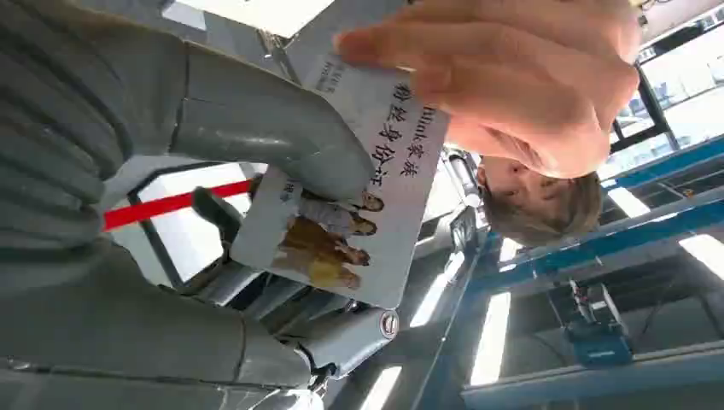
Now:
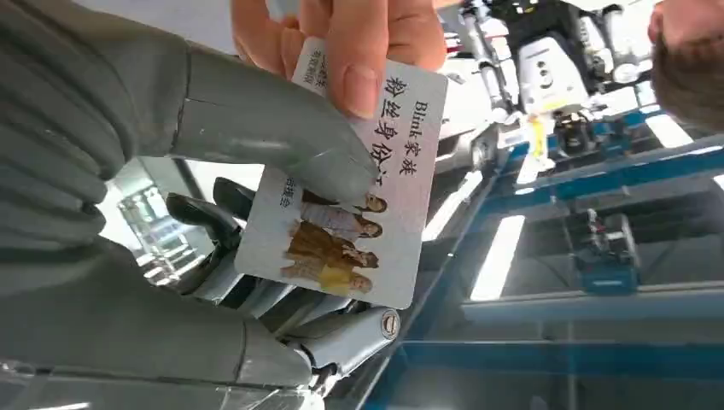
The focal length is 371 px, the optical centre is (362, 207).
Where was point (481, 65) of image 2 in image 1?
[450, 157]
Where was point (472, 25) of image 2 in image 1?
hidden
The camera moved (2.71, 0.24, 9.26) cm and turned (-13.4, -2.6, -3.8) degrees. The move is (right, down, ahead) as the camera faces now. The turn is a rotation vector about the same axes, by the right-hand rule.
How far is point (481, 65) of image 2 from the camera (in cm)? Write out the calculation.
In image 1: (450, 157)
Lens distortion: small
With the camera's turn undone = (450, 157) rotated by (13.4, 2.6, 3.8) degrees = (480, 70)
Disparity in y = 70 - 65 = 5 px, too small to triangulate
Depth: about 194.4 cm
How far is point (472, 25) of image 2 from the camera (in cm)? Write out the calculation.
In image 1: hidden, so can't triangulate
Depth: about 191.8 cm
